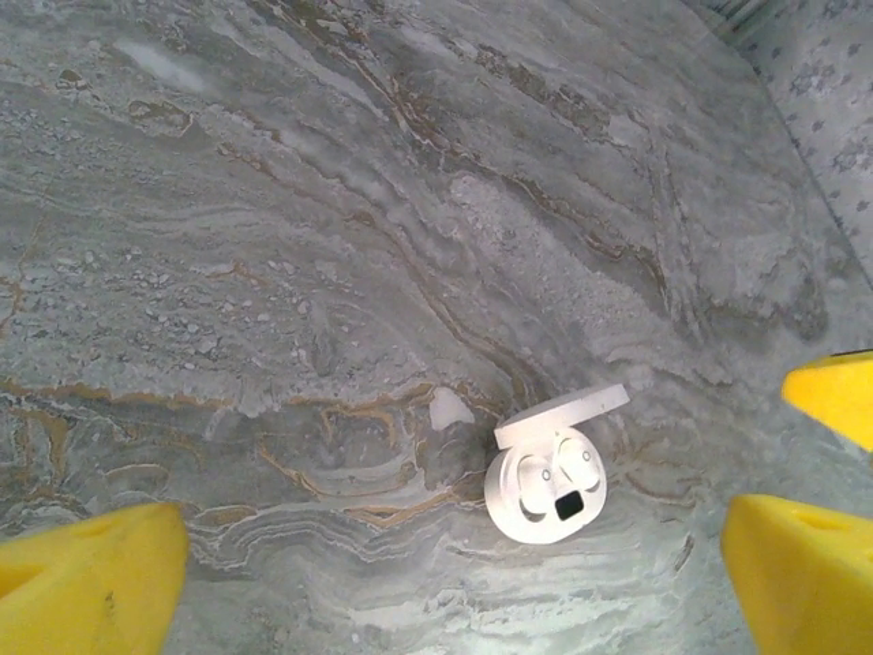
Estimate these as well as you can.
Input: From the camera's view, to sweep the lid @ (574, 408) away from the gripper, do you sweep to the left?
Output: No
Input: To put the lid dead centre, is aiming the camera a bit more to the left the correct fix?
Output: No
